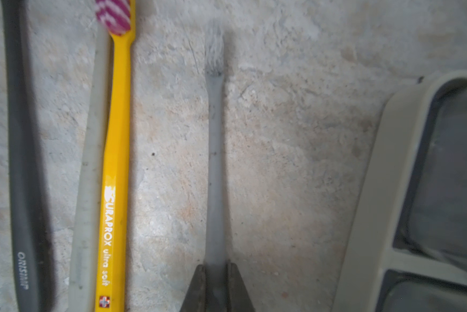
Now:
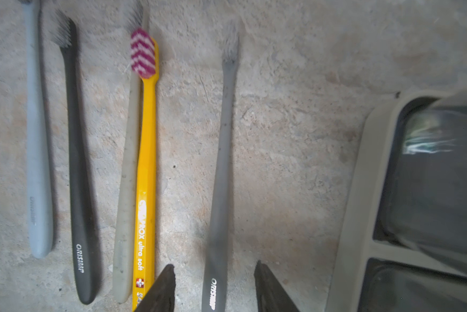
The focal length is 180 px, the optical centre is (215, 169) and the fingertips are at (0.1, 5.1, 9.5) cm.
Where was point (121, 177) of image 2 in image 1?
[82, 165]
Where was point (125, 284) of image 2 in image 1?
[85, 303]
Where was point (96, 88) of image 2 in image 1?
[50, 46]
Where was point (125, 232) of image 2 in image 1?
[86, 237]
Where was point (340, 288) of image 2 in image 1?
[348, 303]
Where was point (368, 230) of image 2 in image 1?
[388, 237]
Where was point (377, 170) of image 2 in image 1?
[403, 166]
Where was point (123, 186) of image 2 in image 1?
[84, 177]
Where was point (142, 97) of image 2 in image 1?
[112, 61]
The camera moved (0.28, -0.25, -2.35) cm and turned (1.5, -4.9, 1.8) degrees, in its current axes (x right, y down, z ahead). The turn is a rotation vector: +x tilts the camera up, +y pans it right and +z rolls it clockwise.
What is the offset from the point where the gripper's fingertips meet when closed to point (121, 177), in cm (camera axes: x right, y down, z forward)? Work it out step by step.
Same point in image 1: (82, 165)
Lens distortion: small
With the camera's turn undone = (82, 165) rotated by (-1.5, 4.9, -1.8) degrees = (104, 174)
Parallax in x = 104 - 121 = -17 px
Pixels from centre = 104 - 215 = -111 px
Depth = (focal length * move right - pixels from centre * move ahead) / parallax = (180 * 0.28 - (-111) * (-2.35)) / (-17) = (50.4 - 260.85) / (-17) = -210.45 / (-17) = 12.4 cm
Right of the camera = (x - centre x) * depth / focal length = (121 - 215) * 12.4 / 180 = -6.5 cm
Down from the camera = (y - centre y) * depth / focal length = (177 - 169) * 12.4 / 180 = 0.6 cm
From the fingertips = (right, down, depth) - fingertips = (-6.5, 0.6, 12.4) - (0.1, 5.1, 9.5) = (-6.6, -4.5, 2.9) cm
Is that point where the fingertips would close? no
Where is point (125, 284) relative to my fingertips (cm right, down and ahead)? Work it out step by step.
Same point in image 1: (85, 303)
Lens distortion: small
With the camera's turn undone = (85, 303) rotated by (-1.5, 4.9, -1.8) degrees = (109, 306)
Parallax in y = 306 - 284 = 22 px
Pixels from centre = 306 - 169 = 137 px
Depth = (focal length * move down - pixels from centre * move ahead) / parallax = (180 * (-0.25) - 137 * (-2.35)) / 22 = (-45 - (-321.95)) / 22 = 276.95 / 22 = 12.6 cm
Right of the camera ≈ -6.3 cm
Down from the camera ≈ 7.5 cm
From the fingertips = (right, down, depth) - fingertips = (-6.3, 7.5, 12.6) - (0.1, 5.1, 9.5) = (-6.4, 2.4, 3.1) cm
Is that point where the fingertips would close? no
